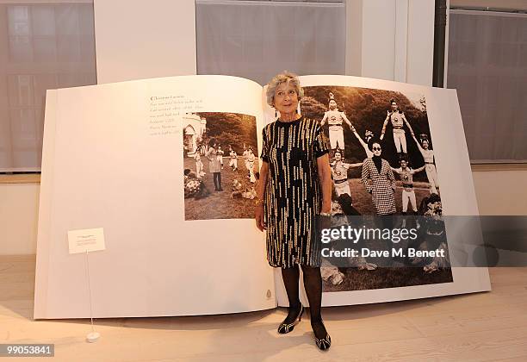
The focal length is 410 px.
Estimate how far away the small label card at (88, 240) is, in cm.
226.6
